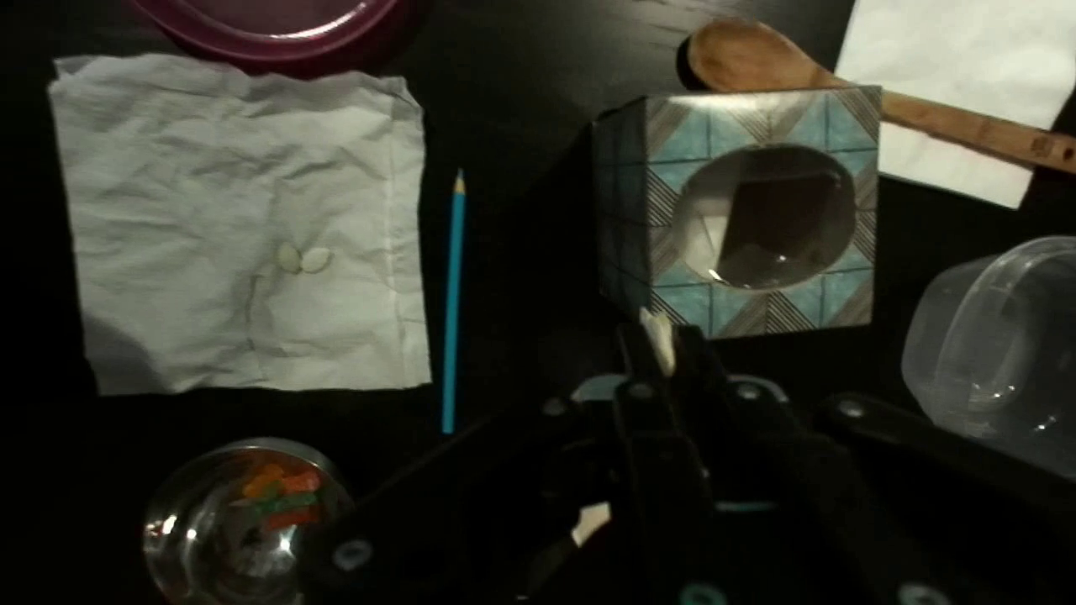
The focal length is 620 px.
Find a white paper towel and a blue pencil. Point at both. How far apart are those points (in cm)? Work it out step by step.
White paper towel: at (229, 165), depth ≈ 36.8 cm
Blue pencil: at (461, 190), depth ≈ 38.7 cm
Difference across the image ≈ 13.6 cm
Depth difference = 38.7 - 36.8 = 1.9 cm
Straight-line distance = sqrt(difference across the image^2 + depth difference^2) = sqrt(13.6^2 + 1.9^2) = 13.7 cm
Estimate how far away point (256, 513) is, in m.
0.384
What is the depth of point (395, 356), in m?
0.401
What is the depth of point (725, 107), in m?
0.269
